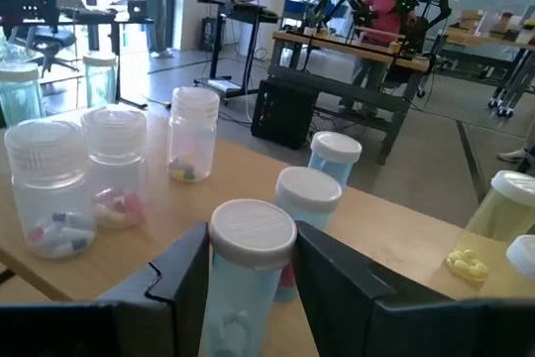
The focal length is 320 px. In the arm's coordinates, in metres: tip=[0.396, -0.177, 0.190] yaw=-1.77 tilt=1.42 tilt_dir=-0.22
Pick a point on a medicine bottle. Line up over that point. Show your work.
Medicine bottle: pixel (246, 260)
Going straight down, the gripper lands at: (255, 233)
Gap right in the picture ≈ -0.004 m
Gap up in the picture ≈ -0.016 m
Picture right, in the arm's axes = (cos(yaw), sin(yaw)) = (cos(-1.77), sin(-1.77)) = (-0.198, -0.980)
Picture up, in the arm's axes = (-sin(yaw), cos(yaw)) = (0.980, -0.198)
Move = gap right · picture right + gap up · picture up = -0.004 · (-0.198, -0.980) + (-0.016) · (0.980, -0.198) = (-0.015, 0.007) m
Goal = tip + move = (0.396, -0.177) + (-0.015, 0.007) = (0.381, -0.170) m
Length of the move = √((-0.015)² + 0.007²) = 0.017 m
Lined up already (within 0.02 m)? 0.017 < 0.02, so yes
